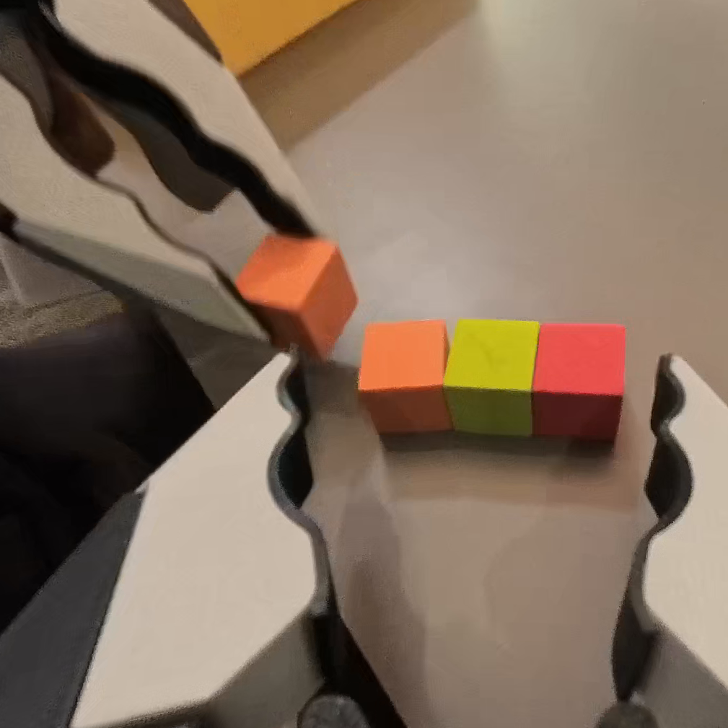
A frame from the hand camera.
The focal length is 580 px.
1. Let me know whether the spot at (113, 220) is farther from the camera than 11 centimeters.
Yep
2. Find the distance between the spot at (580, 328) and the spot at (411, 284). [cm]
8.3 centimeters
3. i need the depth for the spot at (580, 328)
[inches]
6.4 inches
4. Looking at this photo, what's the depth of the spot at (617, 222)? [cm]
22.1 centimeters
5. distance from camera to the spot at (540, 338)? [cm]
16.3 centimeters
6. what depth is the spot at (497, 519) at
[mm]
161 millimeters
